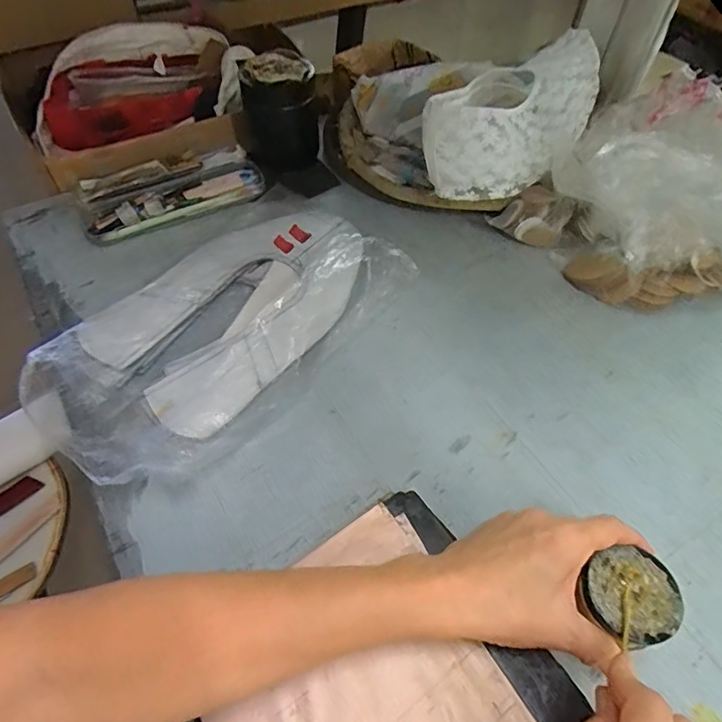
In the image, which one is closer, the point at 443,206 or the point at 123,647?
the point at 123,647

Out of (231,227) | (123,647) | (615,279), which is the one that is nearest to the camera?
(123,647)

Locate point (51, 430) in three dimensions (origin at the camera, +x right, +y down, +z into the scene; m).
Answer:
(-0.403, 0.090, 0.656)

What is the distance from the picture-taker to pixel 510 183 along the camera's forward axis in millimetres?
539

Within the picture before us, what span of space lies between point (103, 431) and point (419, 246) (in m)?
0.378

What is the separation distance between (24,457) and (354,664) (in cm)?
54.8

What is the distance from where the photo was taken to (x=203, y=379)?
458 mm

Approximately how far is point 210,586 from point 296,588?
4.7 centimetres

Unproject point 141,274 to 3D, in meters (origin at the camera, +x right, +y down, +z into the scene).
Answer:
(-0.242, -0.095, 0.555)

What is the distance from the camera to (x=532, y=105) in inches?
22.10

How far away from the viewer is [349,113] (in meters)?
0.682

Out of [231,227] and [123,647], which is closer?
[123,647]

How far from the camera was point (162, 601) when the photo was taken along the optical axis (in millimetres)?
261

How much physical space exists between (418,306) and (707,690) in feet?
1.264

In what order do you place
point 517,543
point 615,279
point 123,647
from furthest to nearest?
point 615,279
point 517,543
point 123,647

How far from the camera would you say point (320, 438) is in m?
0.448

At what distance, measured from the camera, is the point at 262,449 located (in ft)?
1.435

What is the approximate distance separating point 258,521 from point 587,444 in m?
0.294

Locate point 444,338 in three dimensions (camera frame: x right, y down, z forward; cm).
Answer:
(8.6, -2.3, 51.8)

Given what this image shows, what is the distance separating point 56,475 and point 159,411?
0.306 metres

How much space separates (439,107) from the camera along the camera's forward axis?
0.492 m

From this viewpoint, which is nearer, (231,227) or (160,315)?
(160,315)

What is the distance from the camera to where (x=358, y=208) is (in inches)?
24.98
